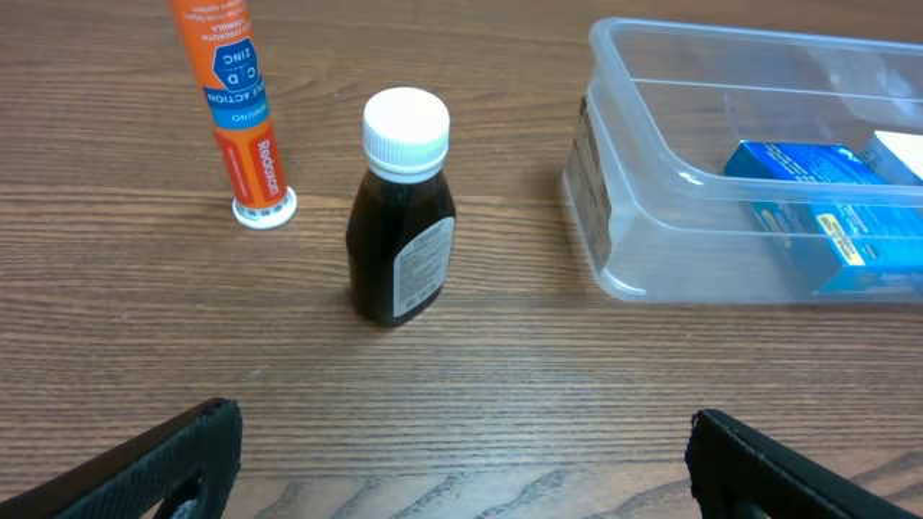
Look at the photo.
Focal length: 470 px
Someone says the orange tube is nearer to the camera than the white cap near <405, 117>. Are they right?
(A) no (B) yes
(A)
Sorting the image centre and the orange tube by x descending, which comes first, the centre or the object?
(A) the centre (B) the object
(A)
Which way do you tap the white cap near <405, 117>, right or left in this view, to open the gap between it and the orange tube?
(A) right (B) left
(A)
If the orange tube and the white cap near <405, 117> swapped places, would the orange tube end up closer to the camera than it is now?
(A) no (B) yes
(B)
